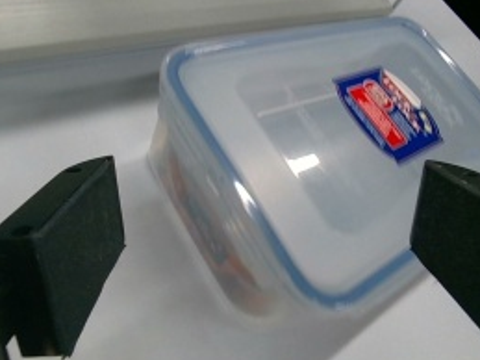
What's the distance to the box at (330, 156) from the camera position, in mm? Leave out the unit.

167

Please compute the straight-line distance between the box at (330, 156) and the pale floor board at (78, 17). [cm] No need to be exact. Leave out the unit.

17

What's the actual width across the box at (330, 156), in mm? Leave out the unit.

128

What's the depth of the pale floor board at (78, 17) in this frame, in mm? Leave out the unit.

227

